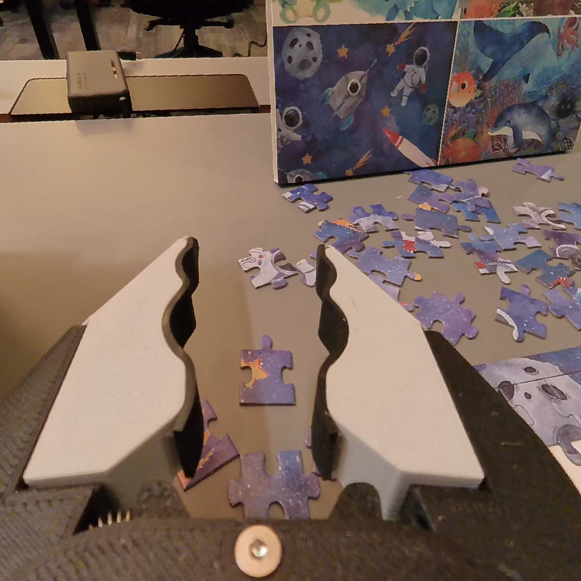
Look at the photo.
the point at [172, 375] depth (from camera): 7.9 cm
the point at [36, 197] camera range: 28.5 cm
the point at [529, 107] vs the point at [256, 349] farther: the point at [529, 107]
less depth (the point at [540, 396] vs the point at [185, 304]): the point at [185, 304]
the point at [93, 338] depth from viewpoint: 8.7 cm
